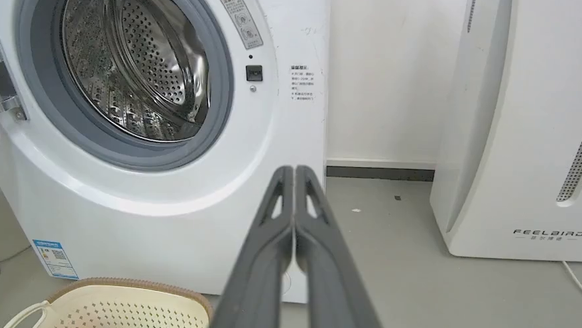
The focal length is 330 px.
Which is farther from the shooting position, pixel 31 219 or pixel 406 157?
pixel 406 157

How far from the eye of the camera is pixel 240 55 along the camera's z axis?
1.434ft

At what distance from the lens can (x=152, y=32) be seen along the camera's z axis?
2.635 ft

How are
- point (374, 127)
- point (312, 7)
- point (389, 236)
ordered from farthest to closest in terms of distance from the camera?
point (374, 127)
point (389, 236)
point (312, 7)

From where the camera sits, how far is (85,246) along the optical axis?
2.126 feet

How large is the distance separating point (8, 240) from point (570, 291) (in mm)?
1393

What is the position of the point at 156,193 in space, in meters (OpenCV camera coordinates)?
(-0.237, 0.051, 0.575)

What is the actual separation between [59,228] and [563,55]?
94.6cm

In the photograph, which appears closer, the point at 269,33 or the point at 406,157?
the point at 269,33

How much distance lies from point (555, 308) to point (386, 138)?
0.563 metres

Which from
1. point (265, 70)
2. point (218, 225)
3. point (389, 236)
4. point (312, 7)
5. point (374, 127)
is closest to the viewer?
point (312, 7)

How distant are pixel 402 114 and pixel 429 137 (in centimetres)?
11.2

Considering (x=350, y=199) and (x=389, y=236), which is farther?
(x=350, y=199)

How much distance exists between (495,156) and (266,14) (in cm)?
49.5

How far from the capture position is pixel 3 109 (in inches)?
19.64

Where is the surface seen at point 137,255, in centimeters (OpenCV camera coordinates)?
(-30.2, 18.0, 64.1)

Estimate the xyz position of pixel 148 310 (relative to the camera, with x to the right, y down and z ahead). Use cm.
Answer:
(-24.8, 25.5, 56.8)

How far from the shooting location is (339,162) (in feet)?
3.461

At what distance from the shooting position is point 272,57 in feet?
1.409

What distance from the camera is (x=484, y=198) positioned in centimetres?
66.1

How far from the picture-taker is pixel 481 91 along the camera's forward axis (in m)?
0.597

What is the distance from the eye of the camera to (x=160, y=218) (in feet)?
1.903

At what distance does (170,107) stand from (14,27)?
17.77 inches
